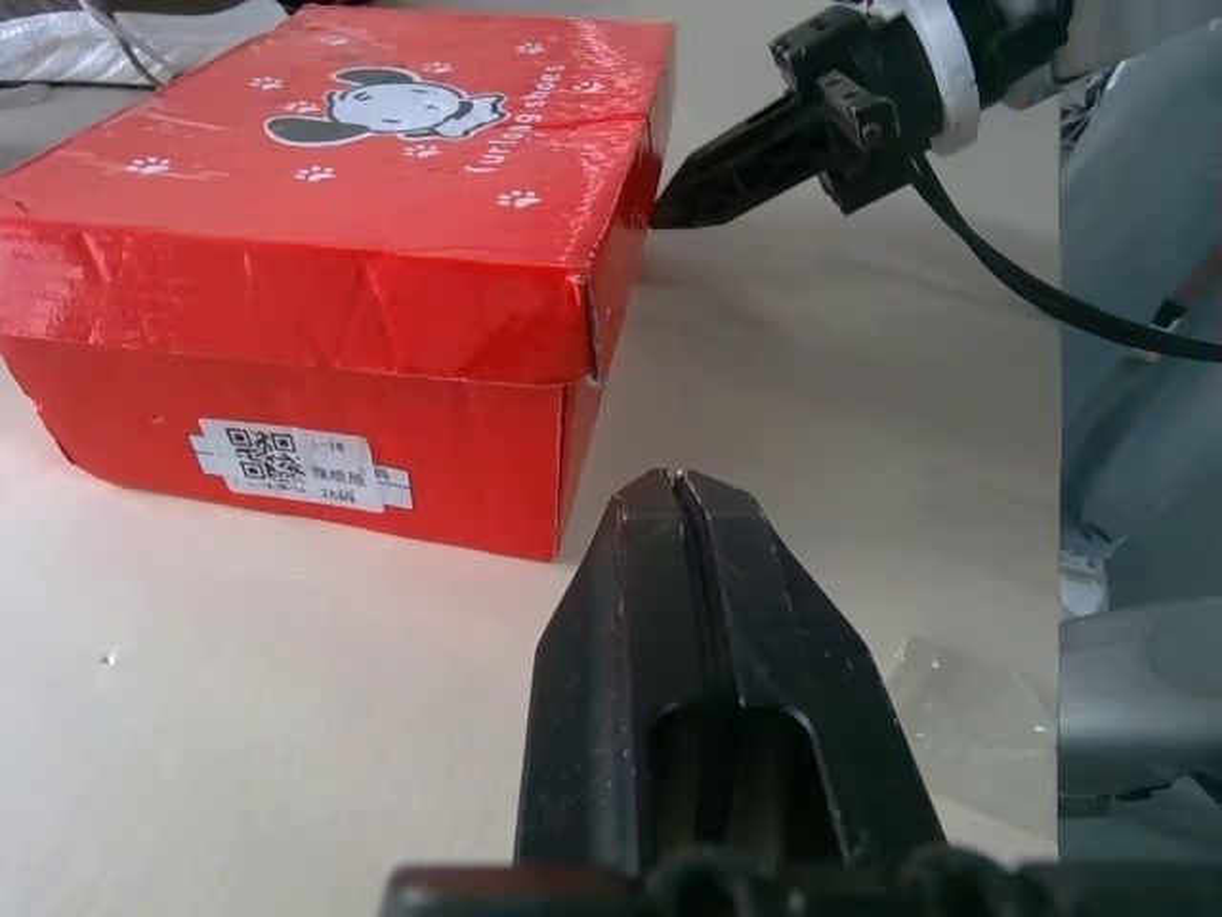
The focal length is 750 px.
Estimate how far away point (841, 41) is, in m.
0.235
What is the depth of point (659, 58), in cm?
25.0
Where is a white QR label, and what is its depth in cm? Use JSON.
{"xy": [287, 463], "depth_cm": 19.0}
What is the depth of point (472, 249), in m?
0.147
